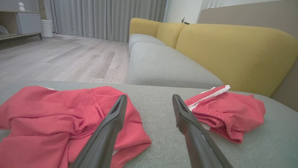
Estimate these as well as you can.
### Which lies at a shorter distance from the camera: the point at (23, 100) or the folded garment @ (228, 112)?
Weighing the point at (23, 100) against the folded garment @ (228, 112) for camera distance, the nearer is the point at (23, 100).

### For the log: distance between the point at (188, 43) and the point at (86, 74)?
The straight-line distance between the point at (188, 43) and the point at (86, 74) is 115.1 cm.

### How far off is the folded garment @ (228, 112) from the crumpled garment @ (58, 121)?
The distance of the crumpled garment @ (58, 121) from the folded garment @ (228, 112) is about 29.9 cm.

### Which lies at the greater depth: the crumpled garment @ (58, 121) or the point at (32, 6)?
Depth comparison of the crumpled garment @ (58, 121) and the point at (32, 6): the farther is the point at (32, 6).

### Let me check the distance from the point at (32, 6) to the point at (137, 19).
The point at (32, 6) and the point at (137, 19) sit about 209.8 cm from each other.

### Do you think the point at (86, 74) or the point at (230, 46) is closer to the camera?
Out of the point at (86, 74) and the point at (230, 46), closest to the camera is the point at (230, 46).

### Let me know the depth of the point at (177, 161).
The camera's distance to the point at (177, 161) comes out to 17.4 cm.

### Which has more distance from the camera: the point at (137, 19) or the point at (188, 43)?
Of the two, the point at (188, 43) and the point at (137, 19), the farther is the point at (137, 19).

